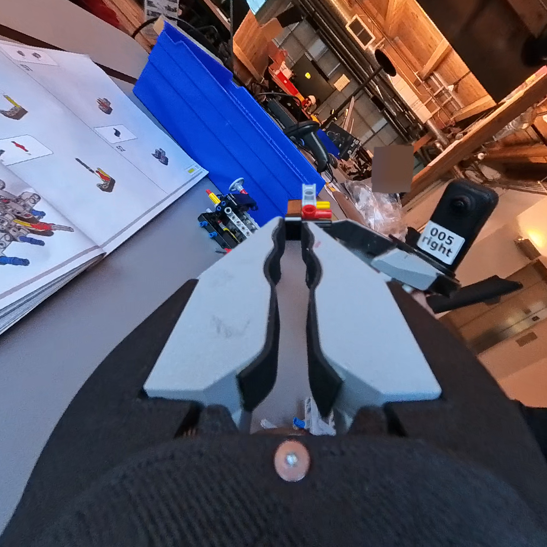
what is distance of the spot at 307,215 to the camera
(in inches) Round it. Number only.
6

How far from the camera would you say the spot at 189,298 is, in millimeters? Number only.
91

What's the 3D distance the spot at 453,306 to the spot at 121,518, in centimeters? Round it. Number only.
124

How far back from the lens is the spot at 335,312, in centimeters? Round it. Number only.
8

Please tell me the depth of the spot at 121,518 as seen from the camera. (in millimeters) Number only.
48

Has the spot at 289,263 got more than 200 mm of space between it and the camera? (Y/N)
Y

